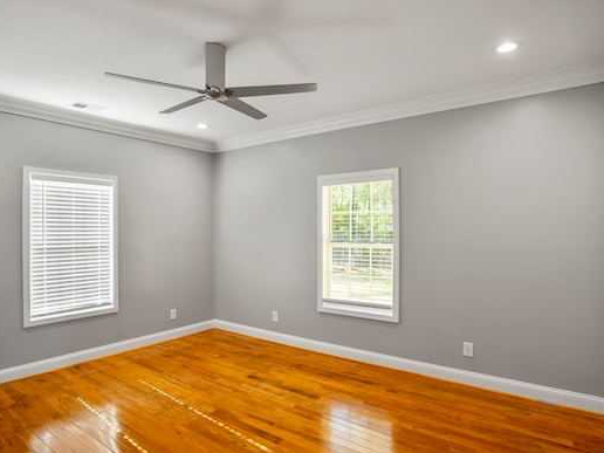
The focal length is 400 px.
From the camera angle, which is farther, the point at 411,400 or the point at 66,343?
the point at 66,343

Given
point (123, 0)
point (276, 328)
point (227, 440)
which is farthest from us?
point (276, 328)

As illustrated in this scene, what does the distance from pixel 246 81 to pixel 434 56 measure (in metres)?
1.51

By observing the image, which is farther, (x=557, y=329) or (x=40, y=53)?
(x=557, y=329)

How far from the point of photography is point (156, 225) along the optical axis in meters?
5.10

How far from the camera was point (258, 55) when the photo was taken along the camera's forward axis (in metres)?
2.97

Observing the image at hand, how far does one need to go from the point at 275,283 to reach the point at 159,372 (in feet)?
5.85

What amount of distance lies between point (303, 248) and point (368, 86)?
2100 mm

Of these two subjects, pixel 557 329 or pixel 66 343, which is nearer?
pixel 557 329

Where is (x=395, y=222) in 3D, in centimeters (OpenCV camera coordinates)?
(96, -4, 422)

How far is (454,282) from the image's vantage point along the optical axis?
12.8 feet

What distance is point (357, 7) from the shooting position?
2381 mm

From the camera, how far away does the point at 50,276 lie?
4.08 m

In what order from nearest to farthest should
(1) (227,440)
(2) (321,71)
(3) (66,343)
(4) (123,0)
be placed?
(4) (123,0)
(1) (227,440)
(2) (321,71)
(3) (66,343)

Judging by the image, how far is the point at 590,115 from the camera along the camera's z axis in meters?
3.30

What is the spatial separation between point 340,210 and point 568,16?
8.82ft

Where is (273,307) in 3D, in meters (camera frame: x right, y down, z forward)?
(-0.38, 1.05, 5.21)

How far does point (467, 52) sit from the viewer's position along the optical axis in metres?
2.99

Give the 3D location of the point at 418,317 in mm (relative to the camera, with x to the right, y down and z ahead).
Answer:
(1163, 918, 4075)

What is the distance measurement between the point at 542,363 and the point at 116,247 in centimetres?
446

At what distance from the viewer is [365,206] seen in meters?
4.50

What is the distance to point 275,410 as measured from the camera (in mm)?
3199

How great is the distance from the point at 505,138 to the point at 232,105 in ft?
7.90
